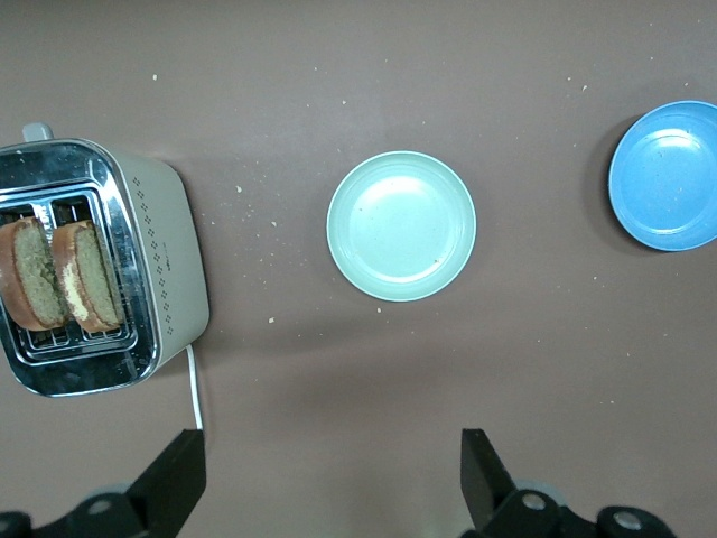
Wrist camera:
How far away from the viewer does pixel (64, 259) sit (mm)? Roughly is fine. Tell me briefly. Estimated at 369 millimeters.
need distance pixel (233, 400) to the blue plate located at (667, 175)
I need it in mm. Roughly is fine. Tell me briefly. The distance is about 683 millimeters.
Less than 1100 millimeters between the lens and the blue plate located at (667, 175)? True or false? true
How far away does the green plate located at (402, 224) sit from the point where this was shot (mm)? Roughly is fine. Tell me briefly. Somewhere near 591 millimeters.
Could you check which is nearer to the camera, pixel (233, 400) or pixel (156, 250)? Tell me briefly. Closer: pixel (156, 250)
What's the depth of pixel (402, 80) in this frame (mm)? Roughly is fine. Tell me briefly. About 571 millimeters from the camera.
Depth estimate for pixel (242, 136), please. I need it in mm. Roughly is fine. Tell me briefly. That's 574 millimeters.
